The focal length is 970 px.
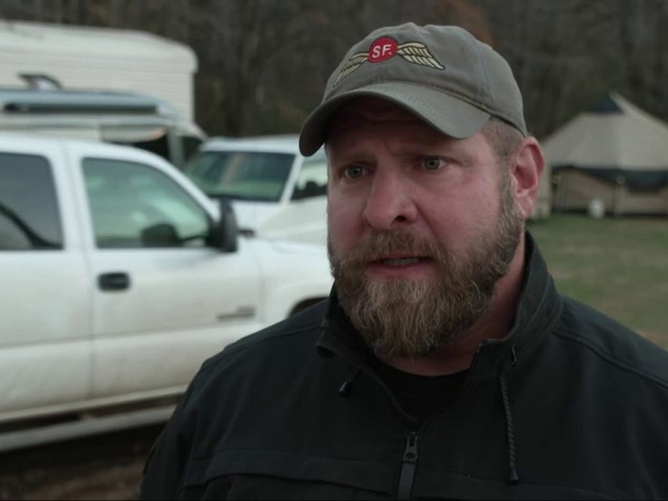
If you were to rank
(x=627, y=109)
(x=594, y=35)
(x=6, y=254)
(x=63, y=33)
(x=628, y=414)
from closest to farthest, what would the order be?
1. (x=628, y=414)
2. (x=6, y=254)
3. (x=63, y=33)
4. (x=627, y=109)
5. (x=594, y=35)

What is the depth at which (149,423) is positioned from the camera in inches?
229

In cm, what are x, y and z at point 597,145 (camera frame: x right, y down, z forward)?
(618, -247, 2252)

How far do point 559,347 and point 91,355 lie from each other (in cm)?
400

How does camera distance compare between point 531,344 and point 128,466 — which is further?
point 128,466

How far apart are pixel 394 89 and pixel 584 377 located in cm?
64

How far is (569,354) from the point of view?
1831 millimetres

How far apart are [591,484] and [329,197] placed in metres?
0.75

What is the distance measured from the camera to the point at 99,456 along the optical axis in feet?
20.0

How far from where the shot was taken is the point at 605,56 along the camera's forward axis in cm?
4094

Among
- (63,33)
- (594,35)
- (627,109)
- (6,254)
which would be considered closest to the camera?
(6,254)

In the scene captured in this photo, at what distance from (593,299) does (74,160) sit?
8.08m

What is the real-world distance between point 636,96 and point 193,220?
38.4 metres

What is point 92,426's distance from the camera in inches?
218

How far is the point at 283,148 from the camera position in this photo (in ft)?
35.1

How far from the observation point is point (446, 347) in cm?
189

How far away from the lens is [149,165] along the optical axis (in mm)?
5995

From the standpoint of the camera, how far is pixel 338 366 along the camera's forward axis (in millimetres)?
1991

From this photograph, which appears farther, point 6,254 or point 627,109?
point 627,109

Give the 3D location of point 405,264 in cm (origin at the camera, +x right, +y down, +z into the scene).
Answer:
(14, 3, 184)

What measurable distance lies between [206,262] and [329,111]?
4.17m

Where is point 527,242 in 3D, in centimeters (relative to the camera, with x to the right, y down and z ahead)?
(41, -2, 204)

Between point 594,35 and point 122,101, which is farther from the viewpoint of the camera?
point 594,35
